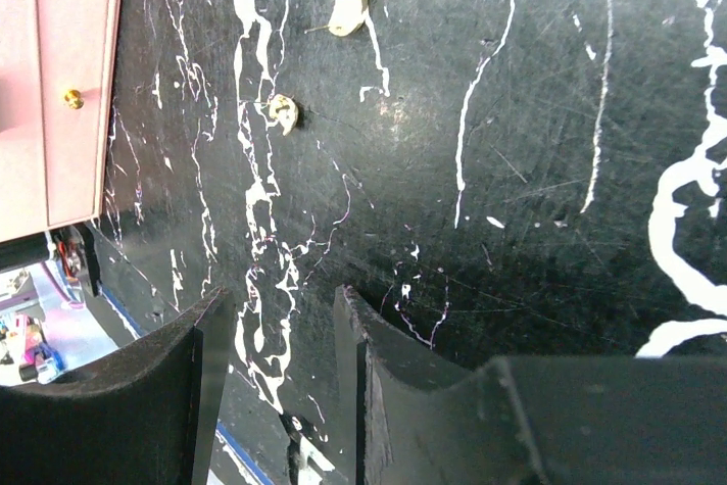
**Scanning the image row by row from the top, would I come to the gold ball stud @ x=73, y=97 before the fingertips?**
Yes.

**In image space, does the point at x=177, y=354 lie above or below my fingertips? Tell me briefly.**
The point at x=177, y=354 appears below the fingertips in the photo.

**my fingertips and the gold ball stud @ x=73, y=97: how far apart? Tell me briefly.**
The gold ball stud @ x=73, y=97 is 17.0 centimetres away.

